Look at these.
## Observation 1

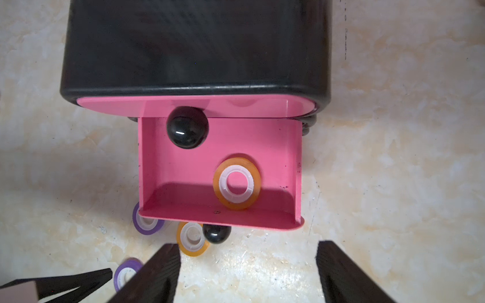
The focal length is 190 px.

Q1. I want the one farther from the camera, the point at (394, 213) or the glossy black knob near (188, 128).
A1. The point at (394, 213).

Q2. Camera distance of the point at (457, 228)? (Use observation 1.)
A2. 0.233 m.

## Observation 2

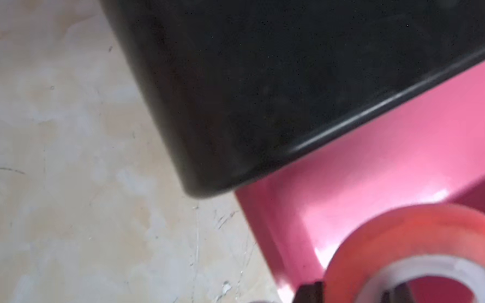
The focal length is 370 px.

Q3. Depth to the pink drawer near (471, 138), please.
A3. 0.146 m.

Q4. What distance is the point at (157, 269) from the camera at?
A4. 0.287 m.

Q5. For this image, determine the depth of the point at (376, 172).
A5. 0.146 m.

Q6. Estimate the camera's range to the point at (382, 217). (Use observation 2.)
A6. 0.082 m.

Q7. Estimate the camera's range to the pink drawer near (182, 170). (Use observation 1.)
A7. 0.235 m.

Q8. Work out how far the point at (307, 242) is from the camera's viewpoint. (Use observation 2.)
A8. 0.148 m.

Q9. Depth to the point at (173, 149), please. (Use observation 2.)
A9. 0.113 m.

